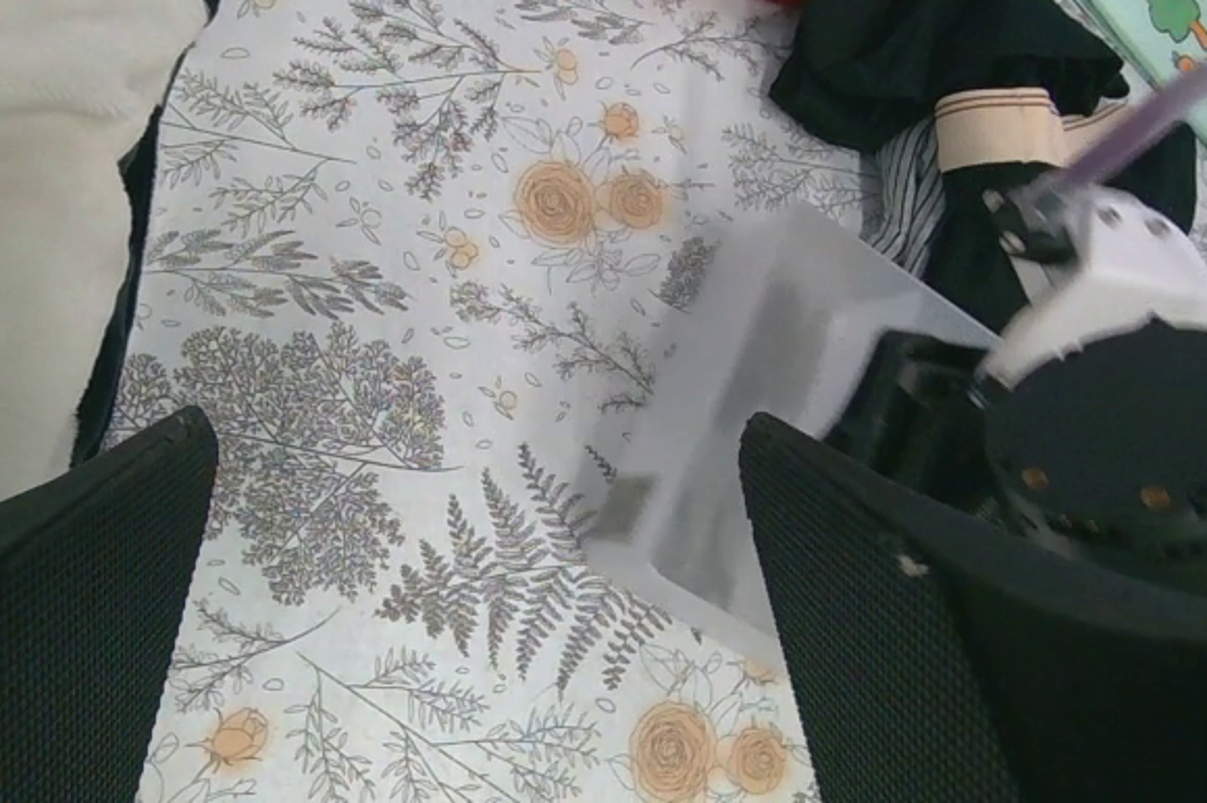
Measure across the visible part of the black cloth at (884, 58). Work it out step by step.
Real span ≈ 14.9 cm
Endpoints: (778, 78), (1079, 23)
Span in pixels = √((1079 − 778)² + (78 − 23)²) = 306 px
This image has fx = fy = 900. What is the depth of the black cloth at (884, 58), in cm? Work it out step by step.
Distance from the camera = focal length × real span / span in pixels = 900 × 14.9 / 306 = 43.8 cm
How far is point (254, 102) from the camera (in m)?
0.366
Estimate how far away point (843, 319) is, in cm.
43.2
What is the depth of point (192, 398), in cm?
33.4
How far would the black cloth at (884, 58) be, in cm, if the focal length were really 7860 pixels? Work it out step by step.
Distance from the camera = focal length × real span / span in pixels = 7860 × 14.9 / 306 = 382.7 cm
